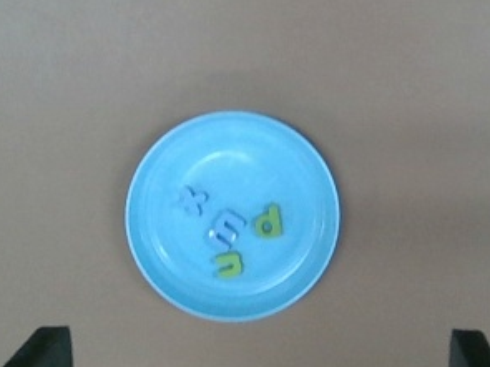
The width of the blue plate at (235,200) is 19.9 centimeters.
